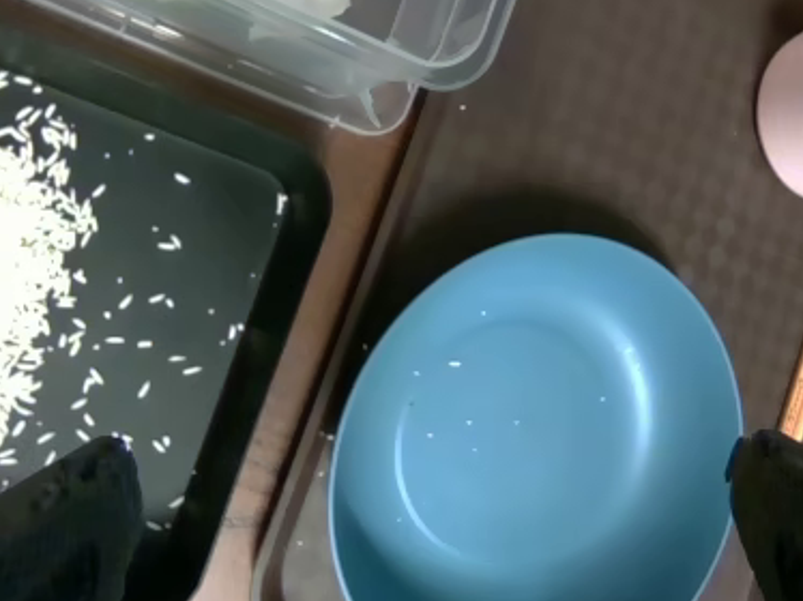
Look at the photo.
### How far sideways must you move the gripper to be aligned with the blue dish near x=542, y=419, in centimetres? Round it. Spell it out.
Right five centimetres

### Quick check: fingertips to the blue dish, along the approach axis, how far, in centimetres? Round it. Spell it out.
Nineteen centimetres

